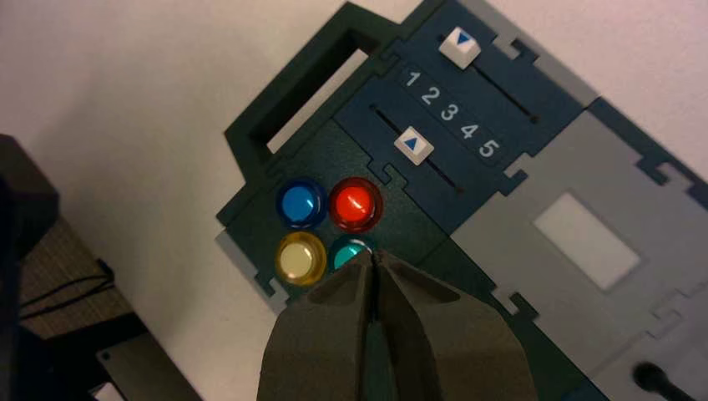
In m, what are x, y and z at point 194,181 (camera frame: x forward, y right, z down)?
(0.331, -0.144, -0.019)

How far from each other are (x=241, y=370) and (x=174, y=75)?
283mm

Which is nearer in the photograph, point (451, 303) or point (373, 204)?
point (451, 303)

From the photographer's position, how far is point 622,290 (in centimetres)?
17.9

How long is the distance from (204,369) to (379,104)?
0.915 ft

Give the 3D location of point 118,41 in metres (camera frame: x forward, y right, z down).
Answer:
(0.361, -0.237, -0.166)

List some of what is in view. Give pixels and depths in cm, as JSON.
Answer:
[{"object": "slider", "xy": [412, 146], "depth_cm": 19.0}, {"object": "handle", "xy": [310, 93], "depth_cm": 24.0}]

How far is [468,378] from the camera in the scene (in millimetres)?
69

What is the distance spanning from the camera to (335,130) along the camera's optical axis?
21.5 cm

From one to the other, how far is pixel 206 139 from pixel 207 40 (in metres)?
0.10

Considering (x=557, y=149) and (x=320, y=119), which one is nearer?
(x=557, y=149)

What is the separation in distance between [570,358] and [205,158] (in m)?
0.31

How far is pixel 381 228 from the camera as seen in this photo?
207 millimetres

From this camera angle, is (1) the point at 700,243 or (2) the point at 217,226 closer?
(1) the point at 700,243

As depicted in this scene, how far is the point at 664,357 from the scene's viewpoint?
6.81 inches

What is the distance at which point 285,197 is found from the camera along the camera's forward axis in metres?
0.21

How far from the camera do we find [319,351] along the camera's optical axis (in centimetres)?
7.1

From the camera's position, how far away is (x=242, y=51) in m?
0.33
